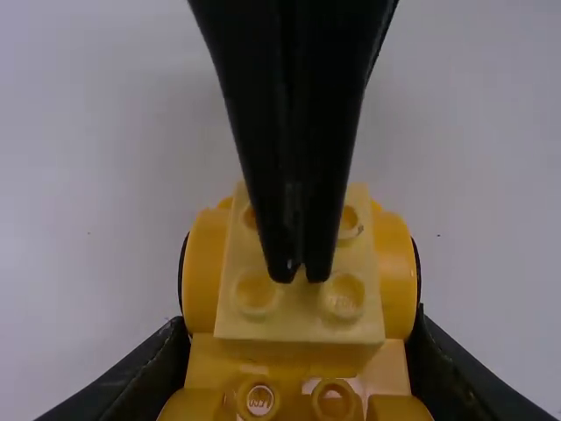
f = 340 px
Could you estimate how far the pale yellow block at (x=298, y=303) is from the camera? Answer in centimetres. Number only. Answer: 6.9
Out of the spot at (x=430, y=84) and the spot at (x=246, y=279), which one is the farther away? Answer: spot at (x=430, y=84)
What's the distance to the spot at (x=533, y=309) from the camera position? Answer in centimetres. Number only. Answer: 10.3
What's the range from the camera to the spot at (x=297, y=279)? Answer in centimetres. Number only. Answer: 7.0
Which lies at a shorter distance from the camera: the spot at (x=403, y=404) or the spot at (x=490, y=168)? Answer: spot at (x=403, y=404)
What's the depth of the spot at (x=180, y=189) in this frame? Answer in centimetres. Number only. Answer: 12.6
